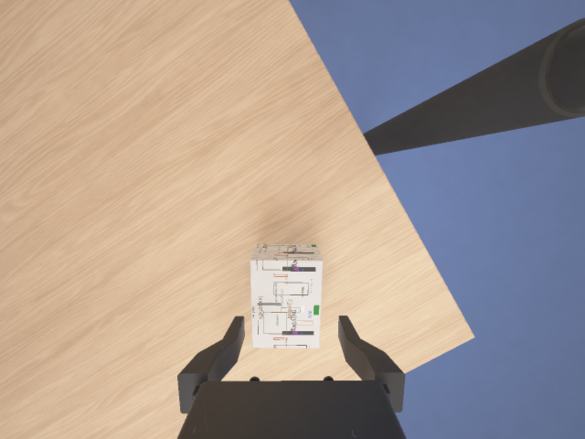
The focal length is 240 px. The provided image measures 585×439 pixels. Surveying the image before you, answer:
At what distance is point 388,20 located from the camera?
1.046m

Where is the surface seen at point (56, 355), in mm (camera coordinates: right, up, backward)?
(-312, -179, -315)

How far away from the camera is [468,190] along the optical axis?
3.919 feet

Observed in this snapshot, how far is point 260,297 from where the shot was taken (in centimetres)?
24.2

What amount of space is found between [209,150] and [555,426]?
251.8 centimetres

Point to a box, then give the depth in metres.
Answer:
[286,295], 0.242 metres

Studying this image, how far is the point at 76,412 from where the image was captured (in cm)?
33.4

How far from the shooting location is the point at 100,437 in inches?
13.48

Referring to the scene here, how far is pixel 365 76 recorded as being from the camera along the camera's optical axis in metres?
1.090

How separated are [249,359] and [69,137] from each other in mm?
339

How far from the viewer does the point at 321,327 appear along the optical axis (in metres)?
0.308

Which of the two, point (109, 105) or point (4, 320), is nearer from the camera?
point (109, 105)

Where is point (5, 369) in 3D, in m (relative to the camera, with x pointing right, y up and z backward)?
(-0.384, -0.201, -0.320)

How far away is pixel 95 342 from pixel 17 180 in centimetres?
21.6

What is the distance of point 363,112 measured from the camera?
112.0 centimetres

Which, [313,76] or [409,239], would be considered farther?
[409,239]

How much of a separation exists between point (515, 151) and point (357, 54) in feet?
2.936

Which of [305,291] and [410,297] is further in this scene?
[410,297]
